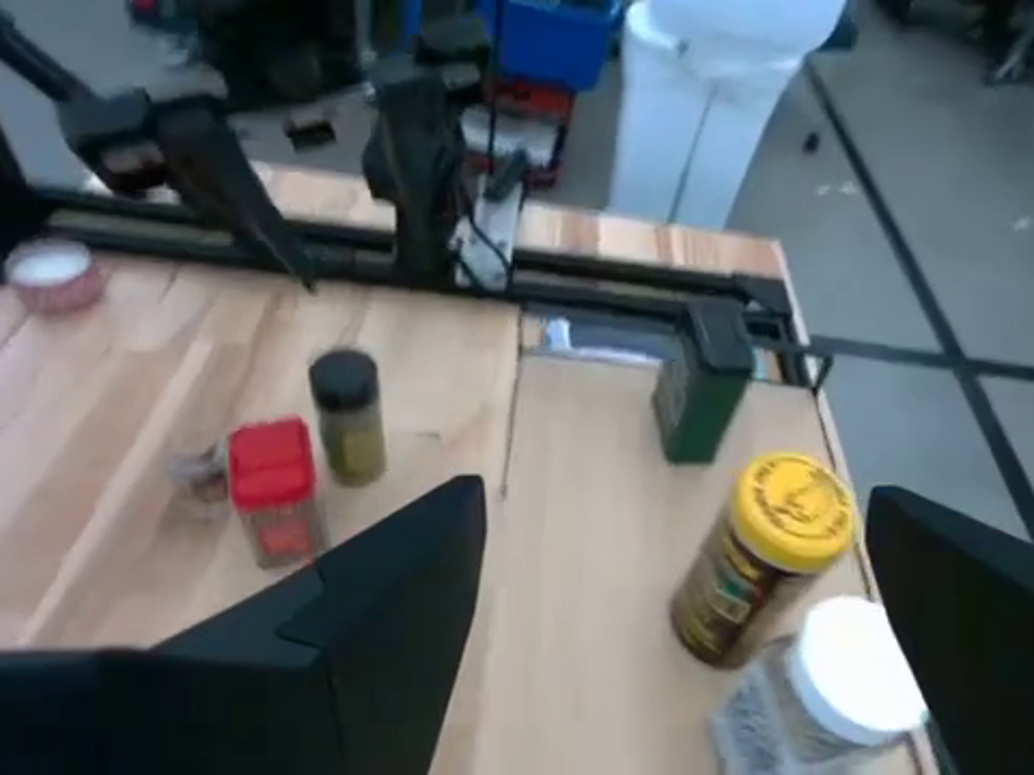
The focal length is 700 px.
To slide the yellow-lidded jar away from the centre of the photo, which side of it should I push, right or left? left
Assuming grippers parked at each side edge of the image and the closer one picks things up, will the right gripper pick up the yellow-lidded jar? yes
